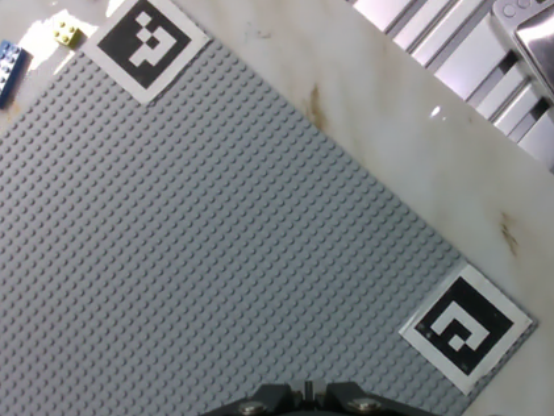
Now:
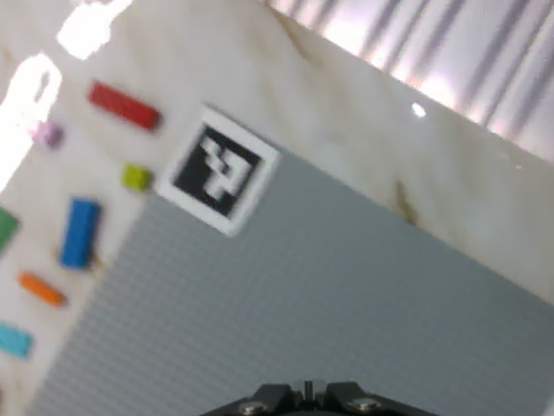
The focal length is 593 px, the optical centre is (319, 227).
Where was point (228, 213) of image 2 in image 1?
[145, 83]
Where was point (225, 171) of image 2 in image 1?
[152, 44]
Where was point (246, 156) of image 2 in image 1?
[175, 33]
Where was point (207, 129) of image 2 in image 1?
[144, 2]
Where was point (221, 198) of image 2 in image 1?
[142, 67]
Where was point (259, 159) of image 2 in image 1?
[187, 39]
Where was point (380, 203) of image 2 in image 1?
[293, 103]
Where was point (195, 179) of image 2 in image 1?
[121, 46]
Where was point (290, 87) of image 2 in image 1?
out of view
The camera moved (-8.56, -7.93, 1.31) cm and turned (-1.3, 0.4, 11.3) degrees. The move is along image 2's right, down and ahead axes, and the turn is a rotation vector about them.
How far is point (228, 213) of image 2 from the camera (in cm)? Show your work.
Match in image 1: (145, 83)
Lens distortion: small
Without the rotation = (145, 83) rotated by (1.3, -0.4, -11.3) degrees = (113, 106)
Disparity in x = 113 - 228 = -115 px
Pixels from centre = 113 - 319 = -206 px
Depth = (focal length * move right - pixels from centre * move ahead) / disparity = (593 * (-8.56) - (-206) * 1.31) / (-115) = (-5076.08 - (-269.86)) / (-115) = -4806.22 / (-115) = 41.8 cm
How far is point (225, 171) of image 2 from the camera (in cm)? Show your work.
Match in image 1: (152, 44)
Lens distortion: small
Without the rotation = (152, 44) rotated by (1.3, -0.4, -11.3) degrees = (112, 66)
Disparity in x = 112 - 225 = -113 px
Pixels from centre = 112 - 319 = -207 px
Depth = (focal length * move right - pixels from centre * move ahead) / disparity = (593 * (-8.56) - (-207) * 1.31) / (-113) = (-5076.08 - (-271.17)) / (-113) = -4804.91 / (-113) = 42.5 cm
